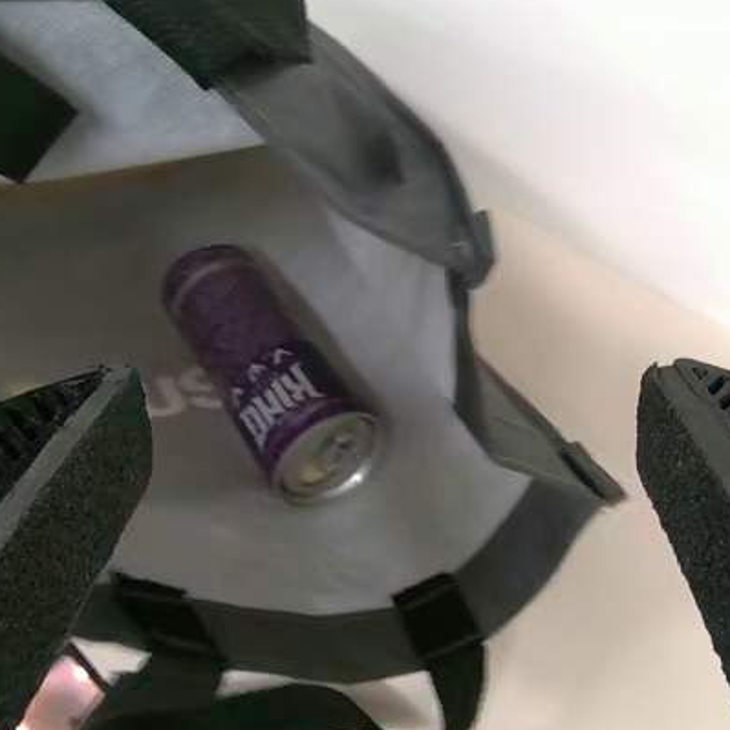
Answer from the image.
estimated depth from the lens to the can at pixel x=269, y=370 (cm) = 33.2
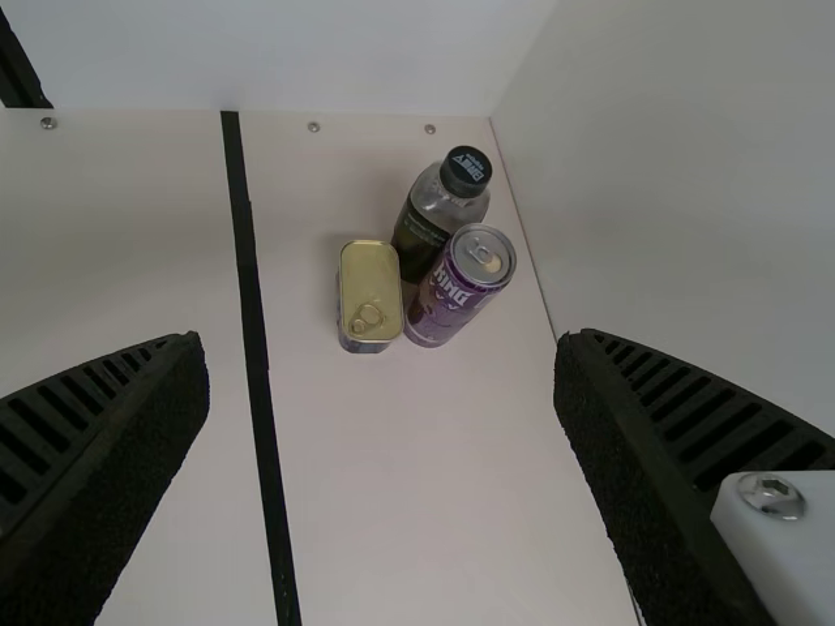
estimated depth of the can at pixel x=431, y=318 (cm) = 45.7
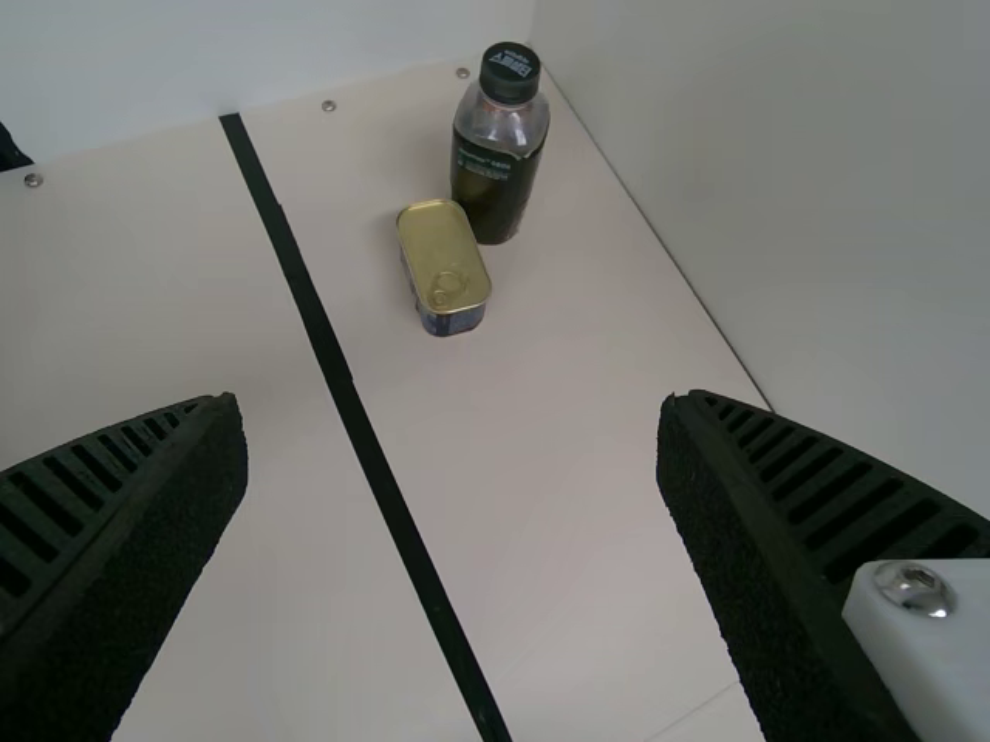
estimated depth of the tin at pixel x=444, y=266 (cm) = 46.5
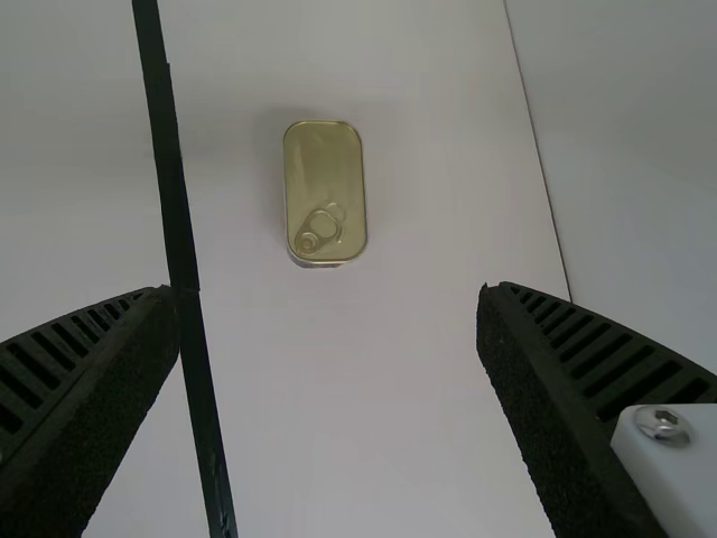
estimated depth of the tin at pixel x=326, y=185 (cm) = 30.2
